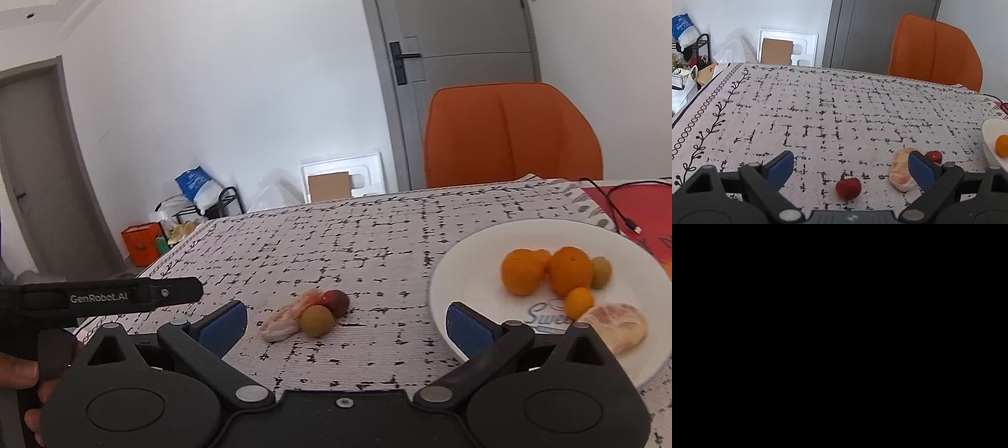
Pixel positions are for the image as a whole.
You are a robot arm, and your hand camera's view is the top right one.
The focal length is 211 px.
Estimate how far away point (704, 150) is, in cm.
19.6
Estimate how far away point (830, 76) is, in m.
0.44
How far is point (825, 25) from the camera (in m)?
1.56
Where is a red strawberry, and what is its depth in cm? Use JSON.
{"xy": [848, 187], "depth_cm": 18.8}
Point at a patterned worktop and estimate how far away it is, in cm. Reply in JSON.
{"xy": [825, 112], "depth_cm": 31.8}
